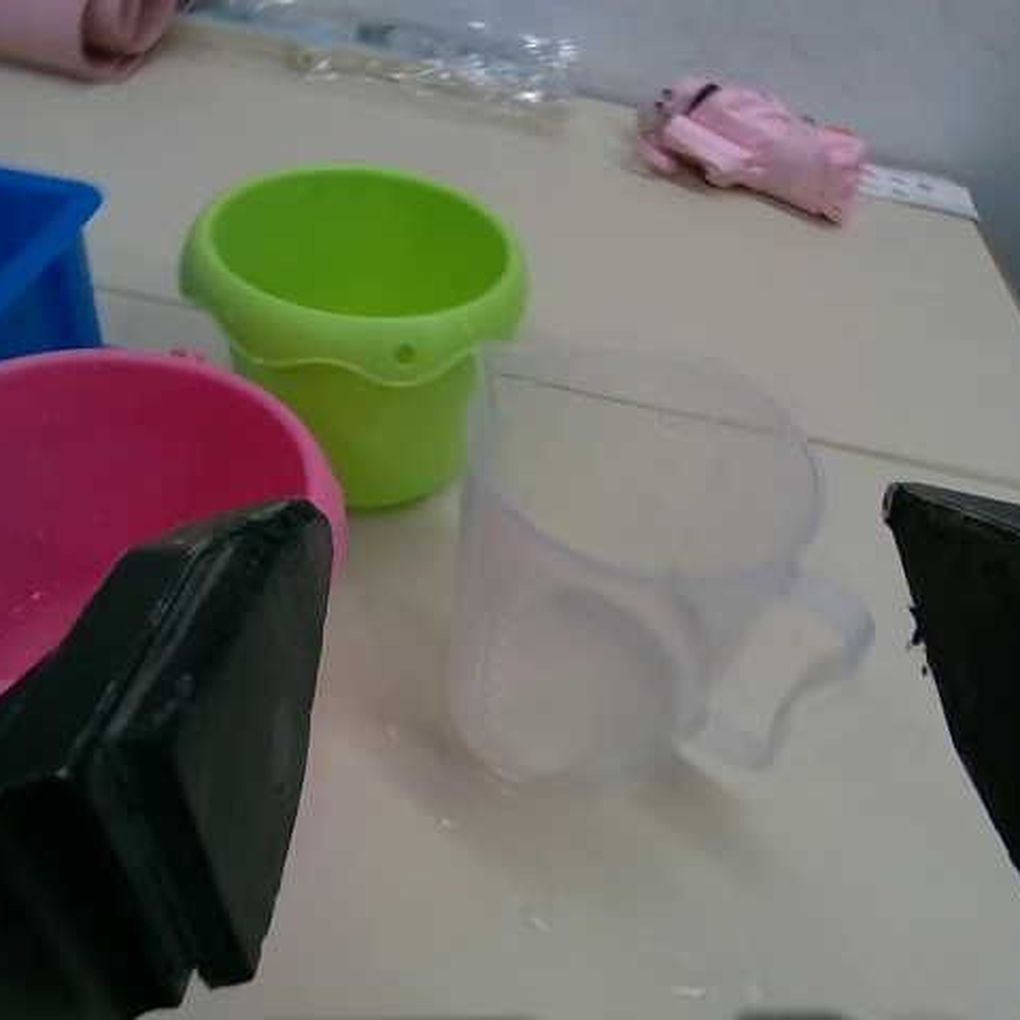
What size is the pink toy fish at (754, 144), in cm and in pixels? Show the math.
Actual size ≈ 17.0 cm
Endpoints: (640, 112), (859, 174)
Apparent size = √((859 - 640)² + (174 - 112)²) = 228 px
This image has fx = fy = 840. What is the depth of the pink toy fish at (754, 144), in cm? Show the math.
Distance from the camera = focal length × actual size / apparent size = 840 × 17.0 / 228 = 62.6 cm
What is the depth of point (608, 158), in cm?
61.6
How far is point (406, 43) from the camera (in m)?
0.65
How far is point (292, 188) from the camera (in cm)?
30.7
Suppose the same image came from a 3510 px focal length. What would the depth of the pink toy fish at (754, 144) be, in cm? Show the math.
Distance from the camera = focal length × actual size / apparent size = 3510 × 17.0 / 228 = 261.7 cm
